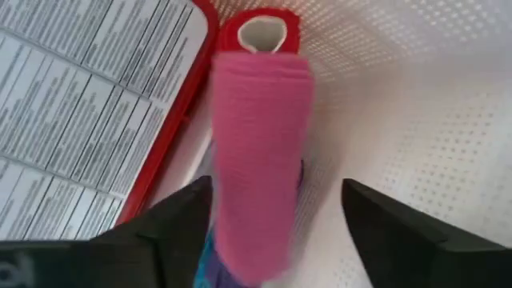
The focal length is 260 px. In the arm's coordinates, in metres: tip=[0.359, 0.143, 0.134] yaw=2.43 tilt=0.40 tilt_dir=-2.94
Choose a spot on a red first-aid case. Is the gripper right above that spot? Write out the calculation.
Red first-aid case: at (88, 104)
Going straight down, the gripper lands at: (272, 186)
Error right in the image ≈ -0.085 m
Error up in the image ≈ 0.039 m
Image right, in the arm's axes = (cos(yaw), sin(yaw)) = (cos(2.43), sin(2.43)) = (-0.757, 0.653)
Image up, in the arm's axes = (-sin(yaw), cos(yaw)) = (-0.653, -0.757)
Move = error right * image right + error up * image up = -0.085 * (-0.757, 0.653) + 0.039 * (-0.653, -0.757) = (0.039, -0.085) m
Goal = tip + move = (0.359, 0.143) + (0.039, -0.085) = (0.398, 0.058) m
Distance to move = sqrt(0.039^2 + (-0.085)^2) = 0.094 m
Lined up (within 0.02 m)? 0.094 >= 0.02, so no
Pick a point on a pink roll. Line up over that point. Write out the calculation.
Pink roll: at (260, 152)
Going straight down, the gripper lands at: (272, 186)
Error right in the image ≈ -0.007 m
Error up in the image ≈ 0.016 m
Image right, in the arm's axes = (cos(yaw), sin(yaw)) = (cos(2.43), sin(2.43)) = (-0.757, 0.653)
Image up, in the arm's axes = (-sin(yaw), cos(yaw)) = (-0.653, -0.757)
Move = error right * image right + error up * image up = -0.007 * (-0.757, 0.653) + 0.016 * (-0.653, -0.757) = (-0.005, -0.017) m
Goal = tip + move = (0.359, 0.143) + (-0.005, -0.017) = (0.354, 0.126) m
Distance to move = sqrt((-0.005)^2 + (-0.017)^2) = 0.018 m
Lined up before the move (within 0.02 m)? 0.018 < 0.02, so yes
